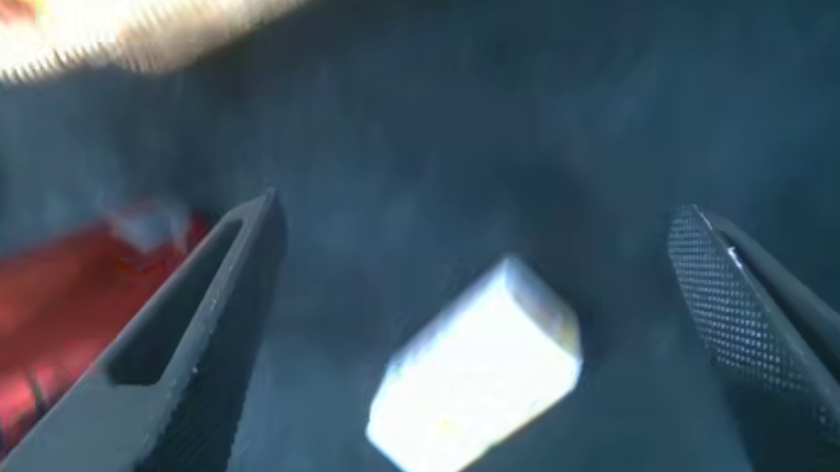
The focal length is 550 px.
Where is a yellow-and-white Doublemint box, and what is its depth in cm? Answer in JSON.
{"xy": [486, 366], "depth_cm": 19.8}
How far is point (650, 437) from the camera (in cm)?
24.6
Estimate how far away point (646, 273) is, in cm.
21.7
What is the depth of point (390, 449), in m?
0.224
